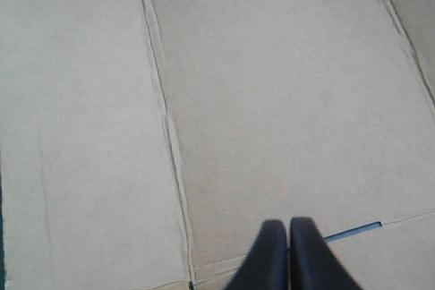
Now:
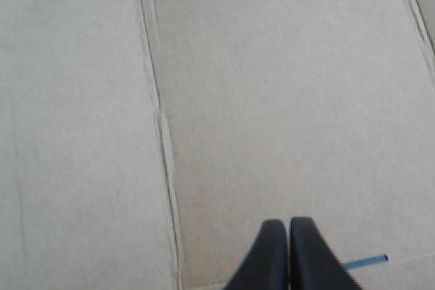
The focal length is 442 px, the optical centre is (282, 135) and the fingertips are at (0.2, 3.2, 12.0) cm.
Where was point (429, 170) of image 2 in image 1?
[414, 144]
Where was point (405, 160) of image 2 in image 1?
[392, 137]
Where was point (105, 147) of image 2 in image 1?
[118, 147]
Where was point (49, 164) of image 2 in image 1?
[69, 163]
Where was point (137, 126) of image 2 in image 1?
[147, 128]
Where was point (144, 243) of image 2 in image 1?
[156, 228]
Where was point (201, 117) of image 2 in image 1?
[204, 117]
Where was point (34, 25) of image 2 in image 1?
[55, 50]
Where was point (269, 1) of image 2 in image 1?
[260, 15]
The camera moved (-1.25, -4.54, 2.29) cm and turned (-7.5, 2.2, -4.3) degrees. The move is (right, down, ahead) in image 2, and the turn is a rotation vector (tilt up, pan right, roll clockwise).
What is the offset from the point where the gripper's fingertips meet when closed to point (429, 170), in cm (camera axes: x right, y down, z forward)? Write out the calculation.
In image 1: (414, 144)
Lens distortion: small
Without the rotation = (414, 144) rotated by (7.5, -2.2, 4.3) degrees = (397, 95)
Shift in y = 95 − 170 = -75 px
Pixels from centre = 95 − 135 = -40 px
Depth = (focal length × move down − pixels from centre × move ahead) / shift = (442 × (-4.54) − (-40) × 2.29) / (-75) = (-2006.68 − (-91.6)) / (-75) = -1915.08 / (-75) = 25.5 cm
Right of the camera = (x − centre x) × depth / focal length = (429 − 282) × 25.5 / 442 = 8.5 cm
Down from the camera = (y − centre y) × depth / focal length = (170 − 135) × 25.5 / 442 = 2.0 cm
Offset = (right, down, depth) − fingertips = (8.5, 2.0, 25.5) − (0.2, 3.2, 12.0) = (8.3, -1.2, 13.5) cm
Between the fingers? no
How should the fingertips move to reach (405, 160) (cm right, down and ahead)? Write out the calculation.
In image 1: (392, 137)
Lens distortion: small
Without the rotation = (392, 137) rotated by (7.5, -2.2, 4.3) degrees = (377, 87)
Shift in y = 87 − 160 = -73 px
Pixels from centre = 87 − 135 = -48 px
Depth = (focal length × move down − pixels from centre × move ahead) / shift = (442 × (-4.54) − (-48) × 2.29) / (-73) = (-2006.68 − (-109.92)) / (-73) = -1896.76 / (-73) = 26.0 cm
Right of the camera = (x − centre x) × depth / focal length = (405 − 282) × 26.0 / 442 = 7.2 cm
Down from the camera = (y − centre y) × depth / focal length = (160 − 135) × 26.0 / 442 = 1.5 cm
Offset = (right, down, depth) − fingertips = (7.2, 1.5, 26.0) − (0.2, 3.2, 12.0) = (7.0, -1.7, 14.0) cm
Between the fingers? no
